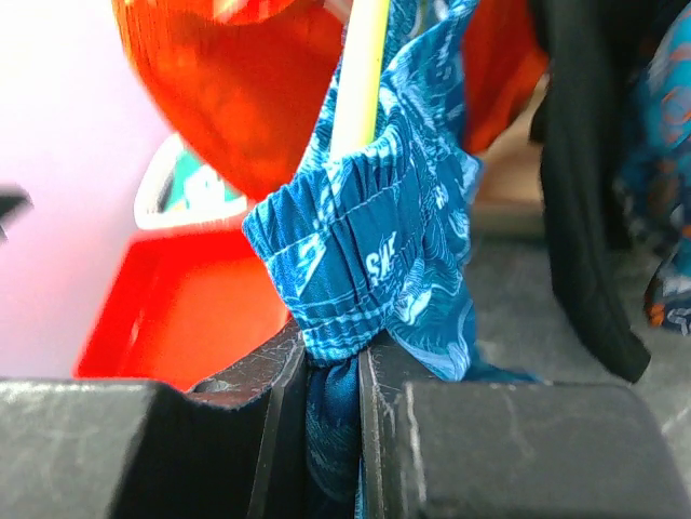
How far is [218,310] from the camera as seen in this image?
750 millimetres

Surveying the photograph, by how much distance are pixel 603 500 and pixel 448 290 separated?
13.1 centimetres

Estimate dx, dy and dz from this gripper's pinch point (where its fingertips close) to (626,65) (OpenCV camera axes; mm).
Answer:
(174, -137, 109)

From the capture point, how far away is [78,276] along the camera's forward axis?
2.756 ft

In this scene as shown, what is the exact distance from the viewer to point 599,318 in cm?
35.5

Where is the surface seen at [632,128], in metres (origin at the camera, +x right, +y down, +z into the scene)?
(0.189, -0.088, 0.285)

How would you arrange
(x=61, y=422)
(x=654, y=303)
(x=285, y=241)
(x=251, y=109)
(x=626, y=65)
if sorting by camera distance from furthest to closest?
(x=251, y=109), (x=654, y=303), (x=626, y=65), (x=285, y=241), (x=61, y=422)

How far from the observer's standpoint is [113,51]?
0.89m

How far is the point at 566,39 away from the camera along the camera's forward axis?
0.24 m

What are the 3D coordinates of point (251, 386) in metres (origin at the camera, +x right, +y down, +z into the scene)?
(-0.018, 0.023, 0.075)

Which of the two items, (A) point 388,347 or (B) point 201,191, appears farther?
(B) point 201,191

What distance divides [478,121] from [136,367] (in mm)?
732

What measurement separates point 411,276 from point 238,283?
0.67 metres

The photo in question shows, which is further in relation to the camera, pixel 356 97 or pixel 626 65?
pixel 626 65

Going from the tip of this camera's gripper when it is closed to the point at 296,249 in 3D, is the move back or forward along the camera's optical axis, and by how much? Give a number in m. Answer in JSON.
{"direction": "back", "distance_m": 0.053}

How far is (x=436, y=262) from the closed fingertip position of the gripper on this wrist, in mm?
40

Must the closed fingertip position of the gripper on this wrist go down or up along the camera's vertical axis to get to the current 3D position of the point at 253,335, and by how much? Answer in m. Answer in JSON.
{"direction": "down", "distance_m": 0.109}

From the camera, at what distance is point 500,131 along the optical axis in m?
0.66

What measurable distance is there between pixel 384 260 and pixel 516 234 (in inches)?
20.48

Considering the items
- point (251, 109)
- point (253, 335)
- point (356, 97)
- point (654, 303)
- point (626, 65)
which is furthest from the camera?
point (253, 335)

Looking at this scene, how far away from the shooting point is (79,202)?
0.84 metres

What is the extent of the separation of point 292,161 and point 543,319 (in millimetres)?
365

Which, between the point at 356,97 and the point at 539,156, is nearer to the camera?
the point at 356,97

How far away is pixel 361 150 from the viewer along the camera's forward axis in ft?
0.35

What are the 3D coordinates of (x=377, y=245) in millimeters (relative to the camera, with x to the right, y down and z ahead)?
(6, -3, 104)

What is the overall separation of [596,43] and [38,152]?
0.90m

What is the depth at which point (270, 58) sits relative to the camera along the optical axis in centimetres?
43.4
